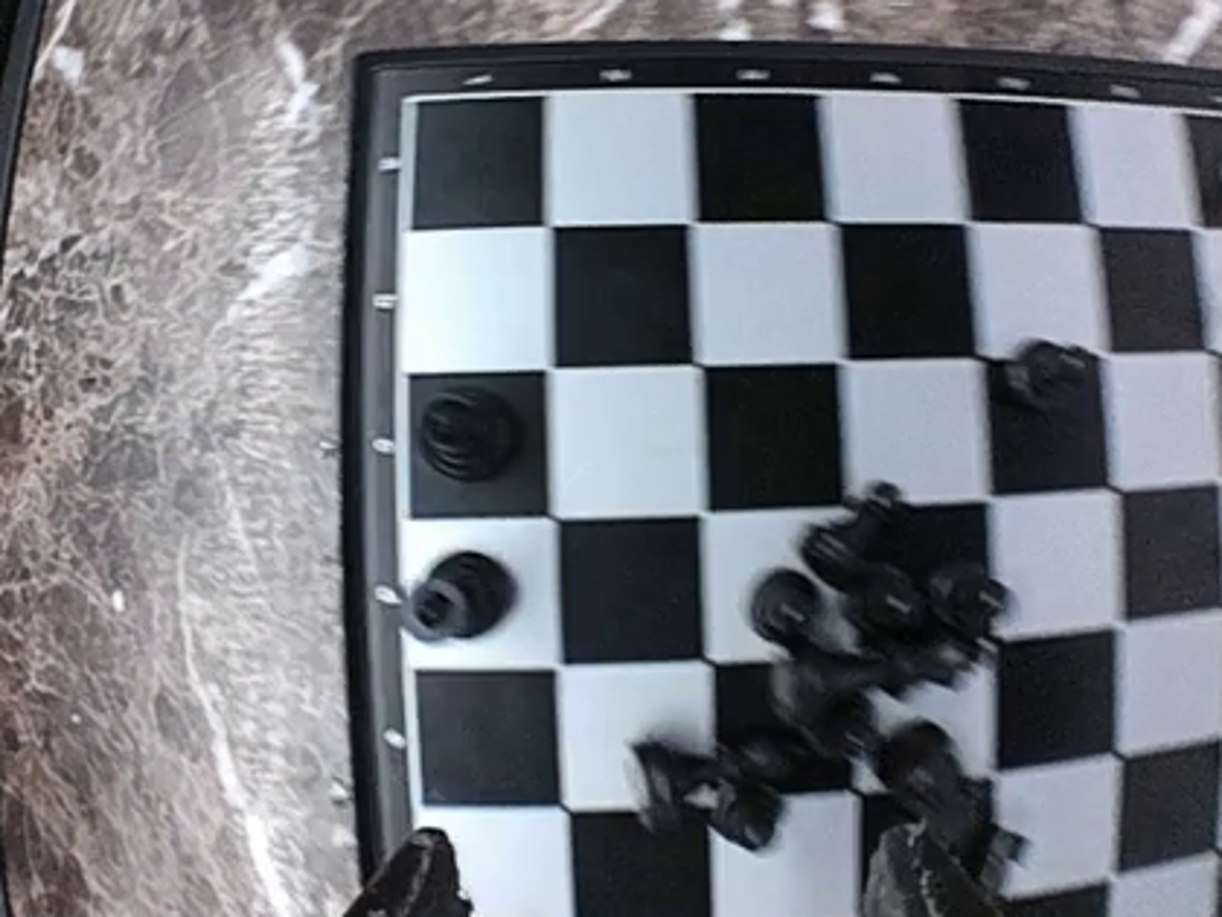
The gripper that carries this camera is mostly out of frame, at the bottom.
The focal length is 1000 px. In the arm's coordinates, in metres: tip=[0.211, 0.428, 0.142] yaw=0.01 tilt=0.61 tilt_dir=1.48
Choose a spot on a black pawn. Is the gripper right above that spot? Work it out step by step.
Black pawn: at (469, 589)
Going straight down, the gripper lands at: (635, 703)
Gap right in the picture ≈ -0.034 m
Gap up in the picture ≈ 0.025 m
Picture right, in the arm's axes = (cos(yaw), sin(yaw)) = (cos(0.01), sin(0.01)) = (1.000, 0.010)
Picture up, in the arm's axes = (-sin(yaw), cos(yaw)) = (-0.010, 1.000)
Move = gap right · picture right + gap up · picture up = -0.034 · (1.000, 0.010) + 0.025 · (-0.010, 1.000) = (-0.034, 0.025) m
Target = tip + move = (0.211, 0.428) + (-0.034, 0.025) = (0.177, 0.453) m
Distance to move = √((-0.034)² + 0.025²) = 0.042 m
Lined up (within 0.02 m)? 0.042 ≥ 0.02, so no
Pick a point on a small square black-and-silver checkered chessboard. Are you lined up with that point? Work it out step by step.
Small square black-and-silver checkered chessboard: at (740, 275)
Going straight down, the gripper lands at: (635, 703)
Gap right in the picture ≈ 0.023 m
Gap up in the picture ≈ 0.092 m
Picture right, in the arm's axes = (cos(yaw), sin(yaw)) = (cos(0.01), sin(0.01)) = (1.000, 0.010)
Picture up, in the arm's axes = (-sin(yaw), cos(yaw)) = (-0.010, 1.000)
Move = gap right · picture right + gap up · picture up = 0.023 · (1.000, 0.010) + 0.092 · (-0.010, 1.000) = (0.022, 0.092) m
Target = tip + move = (0.211, 0.428) + (0.022, 0.092) = (0.233, 0.520) m
Distance to move = √(0.022² + 0.092²) = 0.095 m
Lined up (within 0.02 m)? 0.095 ≥ 0.02, so no
